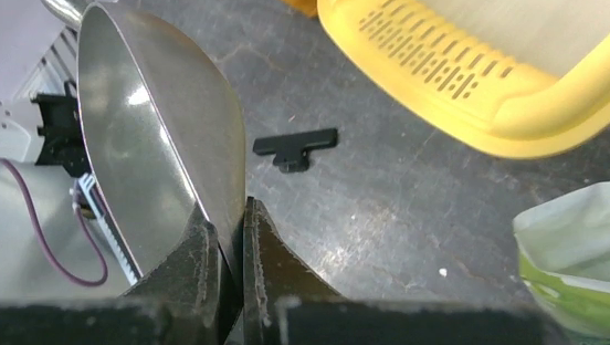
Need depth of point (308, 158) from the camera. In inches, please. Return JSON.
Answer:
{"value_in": 21.1}
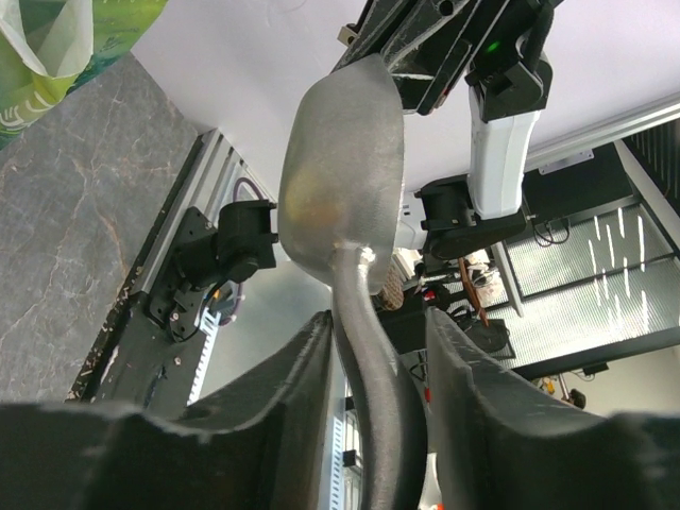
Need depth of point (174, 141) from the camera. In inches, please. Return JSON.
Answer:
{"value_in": 28.6}
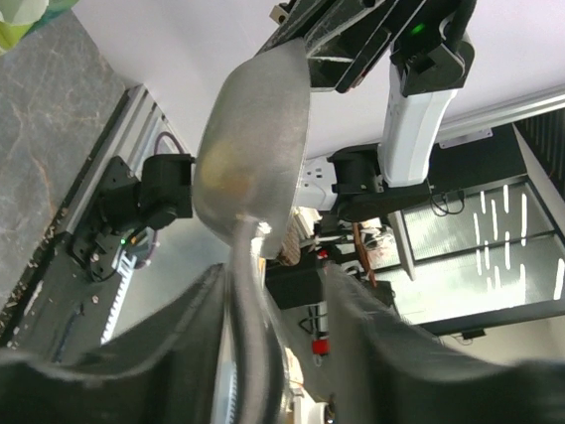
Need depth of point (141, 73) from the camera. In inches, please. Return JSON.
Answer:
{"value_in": 31.5}
